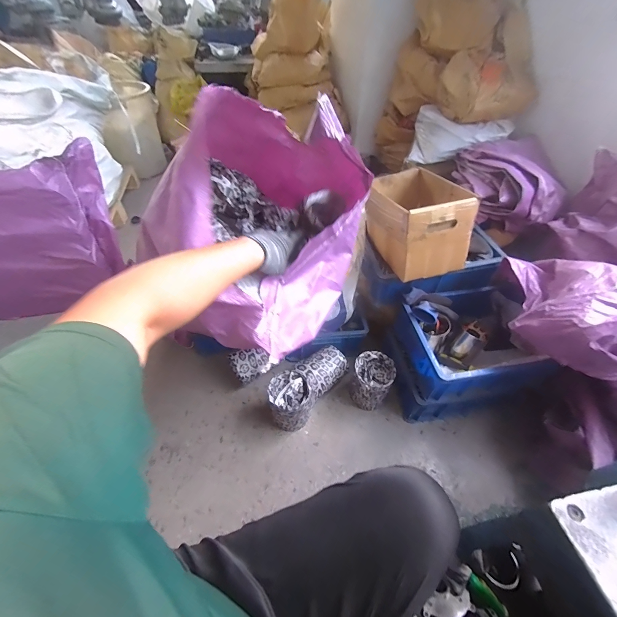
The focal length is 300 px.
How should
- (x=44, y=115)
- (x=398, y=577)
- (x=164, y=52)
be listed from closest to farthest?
(x=398, y=577) < (x=44, y=115) < (x=164, y=52)

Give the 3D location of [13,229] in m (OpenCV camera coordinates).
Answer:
(-0.985, -0.263, 1.004)

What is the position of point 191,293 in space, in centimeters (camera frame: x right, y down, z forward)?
(-16.1, -2.1, 41.4)

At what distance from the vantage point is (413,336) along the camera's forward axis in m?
0.93

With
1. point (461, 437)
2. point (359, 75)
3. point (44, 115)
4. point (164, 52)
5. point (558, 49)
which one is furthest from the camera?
point (164, 52)

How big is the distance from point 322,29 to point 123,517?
8.406 feet

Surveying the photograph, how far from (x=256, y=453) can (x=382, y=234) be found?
2.440 feet

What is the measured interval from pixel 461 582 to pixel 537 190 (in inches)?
40.58

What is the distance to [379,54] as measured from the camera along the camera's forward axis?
1.46m

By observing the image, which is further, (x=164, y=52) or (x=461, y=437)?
(x=164, y=52)

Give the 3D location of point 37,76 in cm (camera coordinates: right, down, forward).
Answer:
(-109.2, -93.6, 121.3)

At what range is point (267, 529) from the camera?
41.6 cm

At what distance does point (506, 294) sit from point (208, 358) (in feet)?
3.40

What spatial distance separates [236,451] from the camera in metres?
0.89

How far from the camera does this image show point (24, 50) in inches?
63.64

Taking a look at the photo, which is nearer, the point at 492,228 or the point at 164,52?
the point at 492,228

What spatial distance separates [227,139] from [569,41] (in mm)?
1226

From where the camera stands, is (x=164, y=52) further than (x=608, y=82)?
Yes

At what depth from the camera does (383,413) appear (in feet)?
3.17

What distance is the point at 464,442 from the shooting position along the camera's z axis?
0.92 meters

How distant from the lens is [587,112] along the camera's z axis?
1005 millimetres

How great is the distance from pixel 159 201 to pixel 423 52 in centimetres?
133.3

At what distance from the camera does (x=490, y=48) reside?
1.19m
